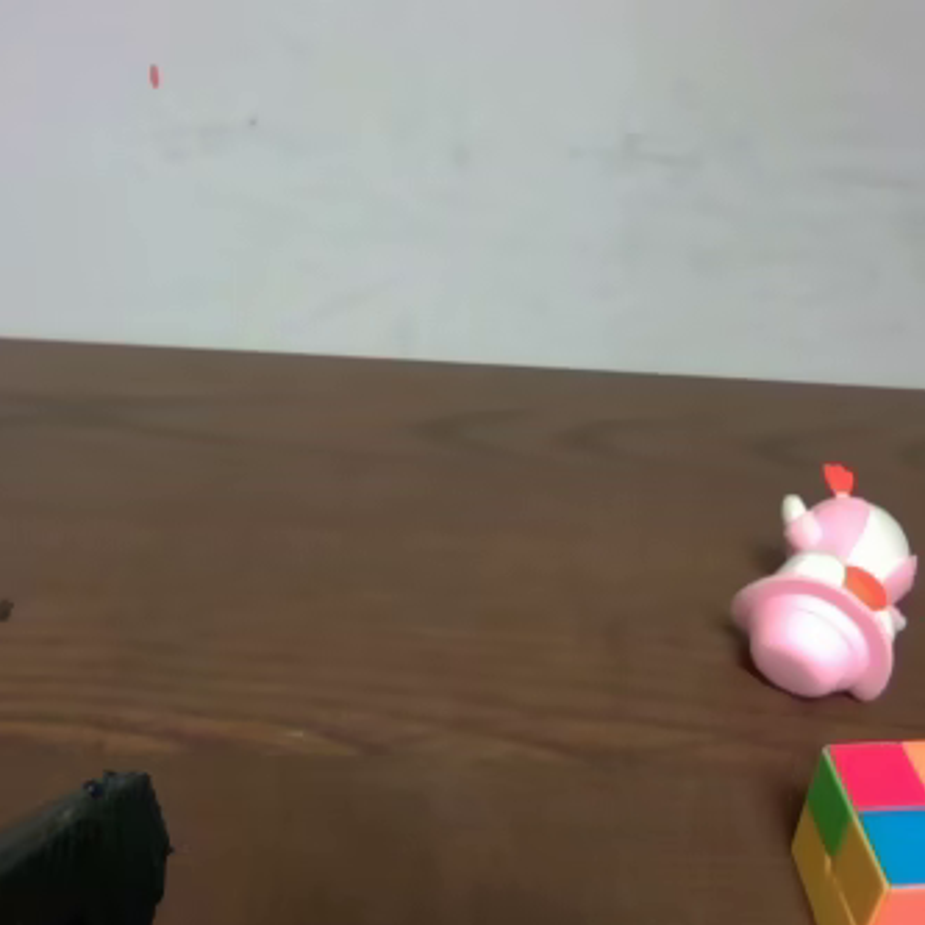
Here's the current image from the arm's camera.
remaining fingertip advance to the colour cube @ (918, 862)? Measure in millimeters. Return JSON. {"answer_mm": 101}
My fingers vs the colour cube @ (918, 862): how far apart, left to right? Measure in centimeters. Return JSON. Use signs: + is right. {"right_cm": 9.1}
